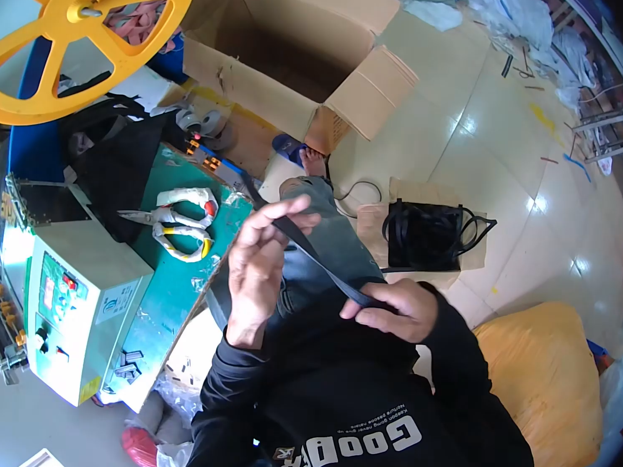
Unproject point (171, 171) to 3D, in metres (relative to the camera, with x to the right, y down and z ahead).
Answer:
(-0.222, -0.102, 0.361)

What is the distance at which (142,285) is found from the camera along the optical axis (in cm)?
38.1

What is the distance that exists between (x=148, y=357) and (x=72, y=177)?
0.415m

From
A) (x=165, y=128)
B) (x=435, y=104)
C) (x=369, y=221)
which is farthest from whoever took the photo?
(x=435, y=104)

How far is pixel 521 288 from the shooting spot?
3.143ft

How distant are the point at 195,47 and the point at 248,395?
0.807 metres

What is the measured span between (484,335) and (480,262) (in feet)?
1.529

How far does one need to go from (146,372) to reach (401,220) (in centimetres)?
77.5

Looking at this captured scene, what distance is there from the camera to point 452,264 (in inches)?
31.58

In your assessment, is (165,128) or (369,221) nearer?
(165,128)

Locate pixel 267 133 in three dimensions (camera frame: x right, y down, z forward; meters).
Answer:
(-0.190, -0.447, 1.075)

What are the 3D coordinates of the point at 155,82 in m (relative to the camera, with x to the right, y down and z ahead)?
(-0.656, -0.674, 0.829)

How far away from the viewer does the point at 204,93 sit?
1035 millimetres

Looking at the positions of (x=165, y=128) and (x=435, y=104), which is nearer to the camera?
(x=165, y=128)

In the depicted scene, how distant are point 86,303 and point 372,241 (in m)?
0.728

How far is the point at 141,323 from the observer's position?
38.7cm

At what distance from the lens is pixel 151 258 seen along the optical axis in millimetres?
377

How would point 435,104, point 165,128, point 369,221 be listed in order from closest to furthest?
point 165,128
point 369,221
point 435,104

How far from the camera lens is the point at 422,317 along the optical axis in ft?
0.779

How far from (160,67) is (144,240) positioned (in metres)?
0.922

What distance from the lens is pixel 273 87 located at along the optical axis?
527 millimetres

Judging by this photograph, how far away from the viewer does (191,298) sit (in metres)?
0.376

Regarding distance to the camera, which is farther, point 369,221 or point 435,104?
point 435,104
